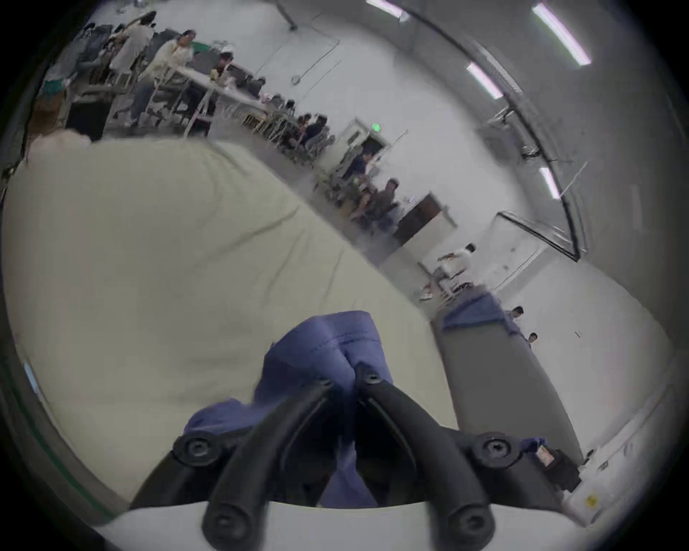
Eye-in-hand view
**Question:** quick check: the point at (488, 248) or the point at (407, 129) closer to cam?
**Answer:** The point at (407, 129).

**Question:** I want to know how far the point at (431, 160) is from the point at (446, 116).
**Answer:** 1.79 metres.

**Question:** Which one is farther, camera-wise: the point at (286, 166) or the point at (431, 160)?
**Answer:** The point at (431, 160).

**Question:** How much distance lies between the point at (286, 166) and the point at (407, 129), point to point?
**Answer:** 4.53 metres.

